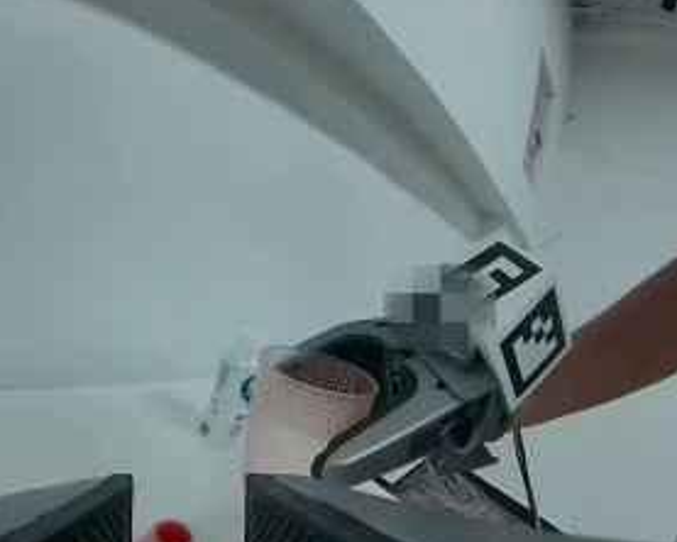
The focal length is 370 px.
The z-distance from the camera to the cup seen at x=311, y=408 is 20.3 centimetres.
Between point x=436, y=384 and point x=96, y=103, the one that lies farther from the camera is point x=96, y=103.
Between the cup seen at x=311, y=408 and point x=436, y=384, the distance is 8.2 centimetres.
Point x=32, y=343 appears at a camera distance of 40.8 centimetres.
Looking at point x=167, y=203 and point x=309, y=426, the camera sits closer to point x=309, y=426.
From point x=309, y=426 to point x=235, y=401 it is 33.0 centimetres.
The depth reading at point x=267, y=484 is 9.7 centimetres.
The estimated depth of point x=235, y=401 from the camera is 49.2 centimetres.
